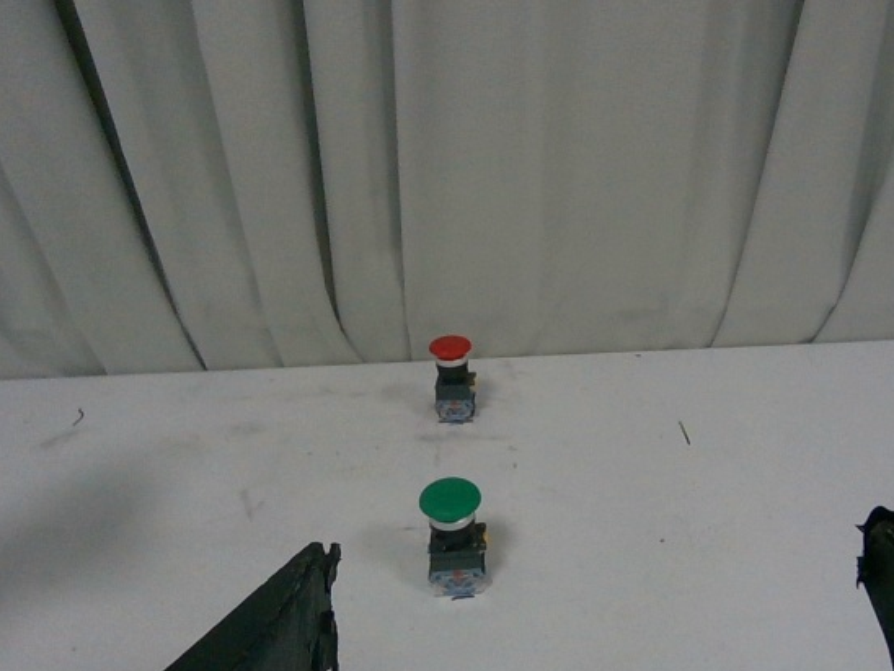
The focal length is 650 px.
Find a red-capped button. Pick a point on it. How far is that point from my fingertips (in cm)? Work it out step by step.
Where the fingertips would meet: at (571, 545), depth: about 10.0 cm
Red-capped button: at (451, 346), depth: about 58.5 cm
Ahead = object depth - fingertip depth = 58.5 - 10.0 = 48.5 cm
Right of the fingertips: about -7.0 cm
Down from the fingertips: about -7.0 cm
Total distance = sqrt(ahead^2 + right^2 + down^2) = sqrt(48.5^2 + (-7.0)^2 + (-7.0)^2) = 49.5 cm
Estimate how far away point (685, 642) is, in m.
0.395
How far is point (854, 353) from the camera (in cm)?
70.6
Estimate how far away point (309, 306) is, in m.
0.661
